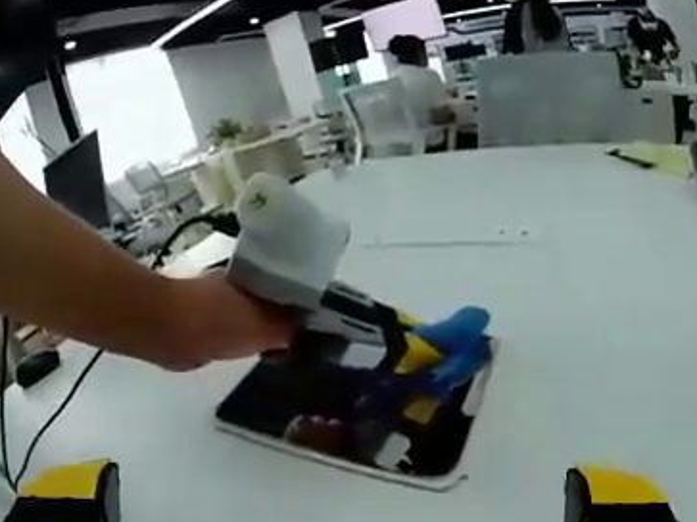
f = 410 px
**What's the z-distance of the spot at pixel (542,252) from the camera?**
470 millimeters

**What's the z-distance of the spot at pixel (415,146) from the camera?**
2219 millimeters

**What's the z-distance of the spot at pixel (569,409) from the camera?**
252 millimeters

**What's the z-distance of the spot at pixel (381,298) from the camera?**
474 millimeters

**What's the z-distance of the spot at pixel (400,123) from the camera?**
2211 millimeters

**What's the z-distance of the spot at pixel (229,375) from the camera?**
406 millimeters

